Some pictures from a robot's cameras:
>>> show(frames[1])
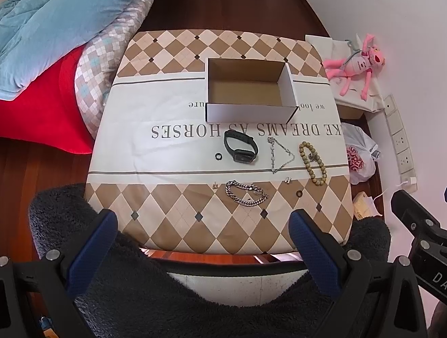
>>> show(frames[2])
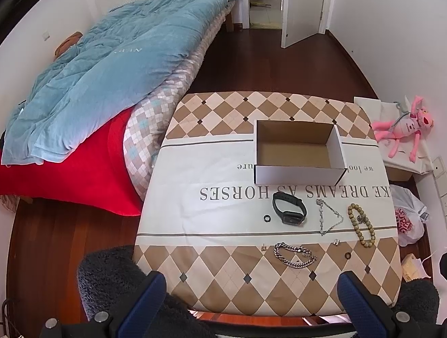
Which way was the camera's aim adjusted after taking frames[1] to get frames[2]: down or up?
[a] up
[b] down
[a]
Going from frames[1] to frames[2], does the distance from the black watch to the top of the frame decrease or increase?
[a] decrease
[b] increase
[b]
